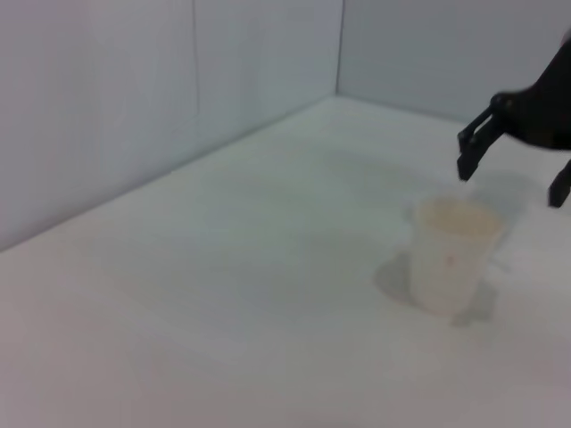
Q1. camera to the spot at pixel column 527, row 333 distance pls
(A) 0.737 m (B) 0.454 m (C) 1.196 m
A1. B

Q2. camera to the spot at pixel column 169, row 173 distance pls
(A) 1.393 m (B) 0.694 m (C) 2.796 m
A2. B

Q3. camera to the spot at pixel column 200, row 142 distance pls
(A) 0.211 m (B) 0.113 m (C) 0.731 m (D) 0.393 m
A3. C

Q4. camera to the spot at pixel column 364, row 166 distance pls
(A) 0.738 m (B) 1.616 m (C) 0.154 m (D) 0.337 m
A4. A

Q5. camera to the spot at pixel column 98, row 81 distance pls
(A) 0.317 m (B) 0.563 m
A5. B

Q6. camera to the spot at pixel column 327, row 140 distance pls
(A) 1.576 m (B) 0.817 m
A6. B

